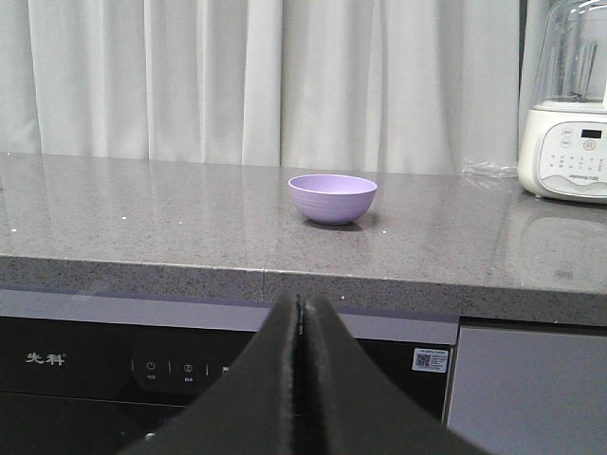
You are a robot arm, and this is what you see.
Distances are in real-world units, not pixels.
How much is the distance from pixel (560, 65) to pixel (15, 409)? A rough figure will do.

110 cm.

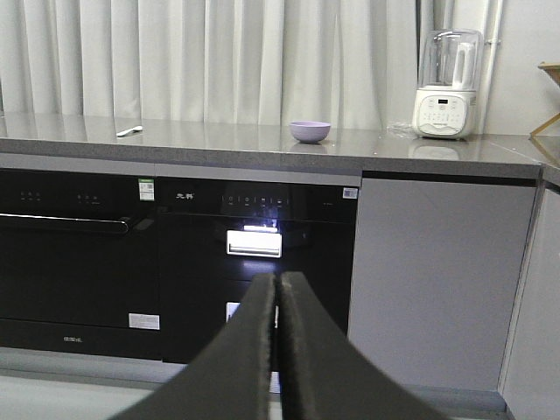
How much is the distance from pixel (454, 309) to pixel (350, 117)? A rough figure will do.

85 cm.

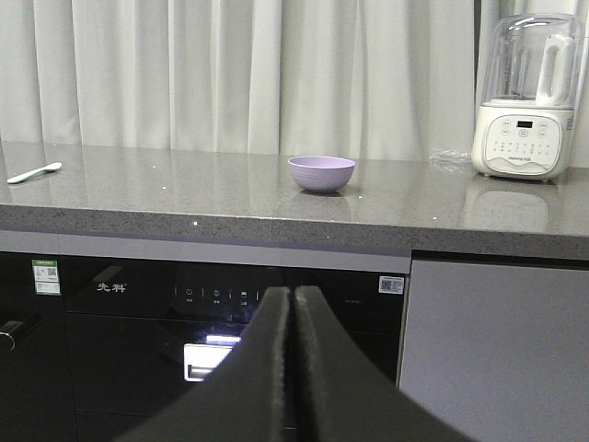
How much is the distance from pixel (359, 231) to pixel (324, 56)? A rough figure will do.

72 cm.

